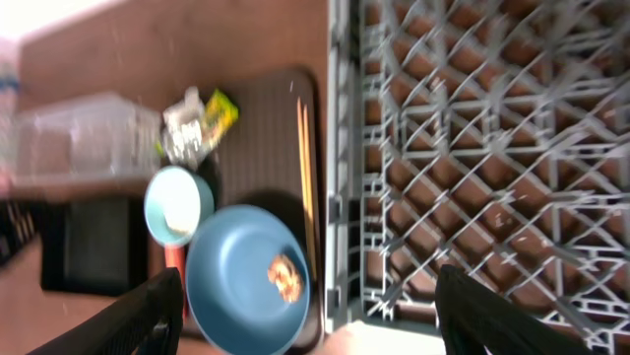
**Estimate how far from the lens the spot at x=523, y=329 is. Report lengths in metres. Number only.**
0.065

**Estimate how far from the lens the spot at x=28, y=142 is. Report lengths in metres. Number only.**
0.639

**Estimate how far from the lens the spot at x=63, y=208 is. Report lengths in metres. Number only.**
0.691

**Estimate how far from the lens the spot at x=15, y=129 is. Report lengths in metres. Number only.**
0.623

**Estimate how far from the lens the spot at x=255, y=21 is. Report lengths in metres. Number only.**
0.520

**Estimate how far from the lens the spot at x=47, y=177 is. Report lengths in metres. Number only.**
0.667

